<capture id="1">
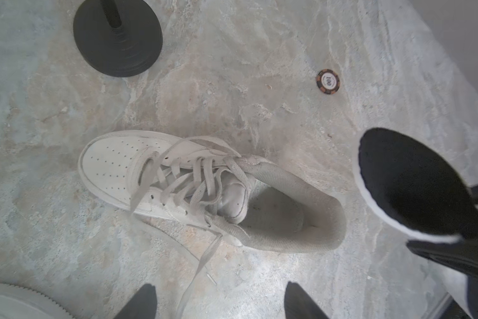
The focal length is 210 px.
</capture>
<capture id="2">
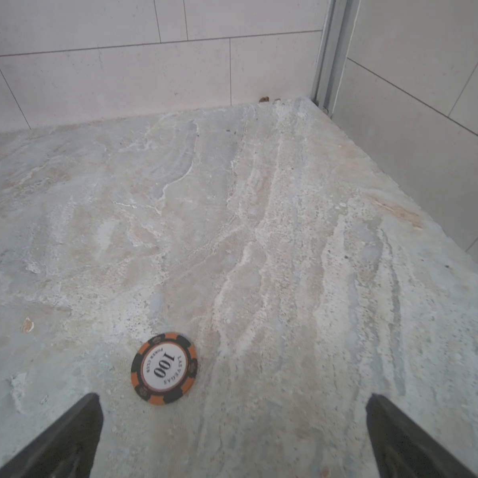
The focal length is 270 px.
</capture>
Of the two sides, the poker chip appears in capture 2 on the left.
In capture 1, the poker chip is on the right.
